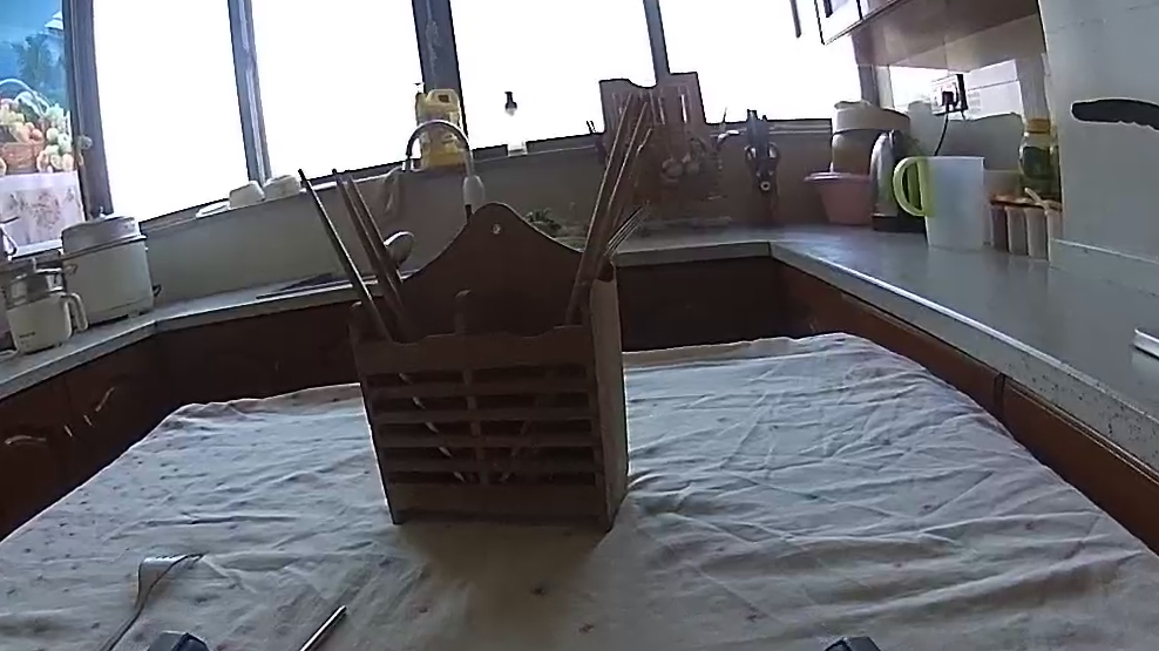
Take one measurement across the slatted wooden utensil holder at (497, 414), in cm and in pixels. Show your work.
Physical size ≈ 19.2 cm
Opposite edges: (481, 208), (495, 519)
Size in the image = sqrt((495 - 481)^2 + (519 - 208)^2) = 311 px
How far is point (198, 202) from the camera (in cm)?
225.7
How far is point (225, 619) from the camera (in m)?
0.355
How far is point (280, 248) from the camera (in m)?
2.083
